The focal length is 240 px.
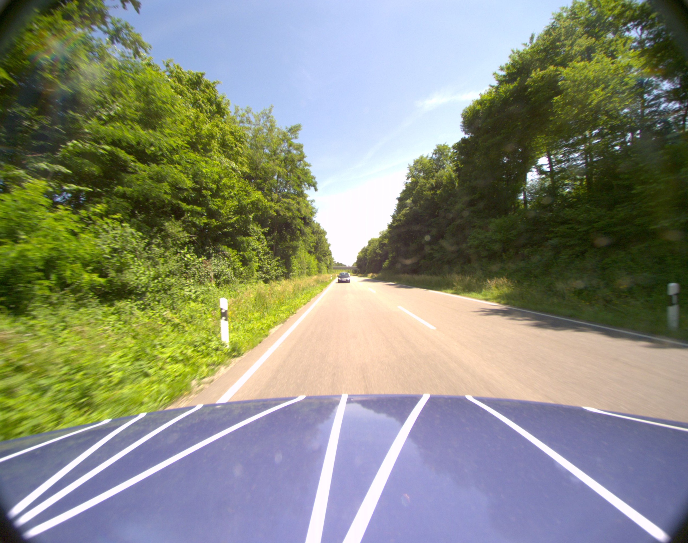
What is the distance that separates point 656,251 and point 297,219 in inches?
789

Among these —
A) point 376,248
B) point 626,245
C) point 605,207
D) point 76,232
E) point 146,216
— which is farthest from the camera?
point 376,248

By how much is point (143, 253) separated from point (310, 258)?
34.1 m

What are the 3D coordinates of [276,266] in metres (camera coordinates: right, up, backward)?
(-5.75, 0.65, -20.09)

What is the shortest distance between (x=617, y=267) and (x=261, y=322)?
46.4 feet

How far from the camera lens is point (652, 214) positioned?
35.1ft

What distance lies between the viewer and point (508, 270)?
16071mm

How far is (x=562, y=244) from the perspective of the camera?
1243 centimetres

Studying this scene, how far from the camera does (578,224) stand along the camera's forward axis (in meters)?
13.1

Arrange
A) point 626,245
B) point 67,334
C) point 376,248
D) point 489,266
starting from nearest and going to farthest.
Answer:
point 67,334 < point 626,245 < point 489,266 < point 376,248

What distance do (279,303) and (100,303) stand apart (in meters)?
6.38

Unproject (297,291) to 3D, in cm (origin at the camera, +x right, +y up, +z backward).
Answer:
(-318, -117, -1605)

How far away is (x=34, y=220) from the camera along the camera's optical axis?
4766 mm

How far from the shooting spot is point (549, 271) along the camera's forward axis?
42.1ft

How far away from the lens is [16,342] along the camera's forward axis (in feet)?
12.7

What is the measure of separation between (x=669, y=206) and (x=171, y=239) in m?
18.8

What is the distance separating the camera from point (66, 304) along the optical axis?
533 cm

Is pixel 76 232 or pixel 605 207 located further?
pixel 605 207

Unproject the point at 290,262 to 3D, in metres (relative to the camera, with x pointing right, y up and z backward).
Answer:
(-6.93, 1.50, -30.41)

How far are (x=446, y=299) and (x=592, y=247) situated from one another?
7791 mm

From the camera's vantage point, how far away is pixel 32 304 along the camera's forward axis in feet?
14.9

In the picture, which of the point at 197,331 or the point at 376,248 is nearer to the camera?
the point at 197,331

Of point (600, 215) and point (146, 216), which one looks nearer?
point (146, 216)
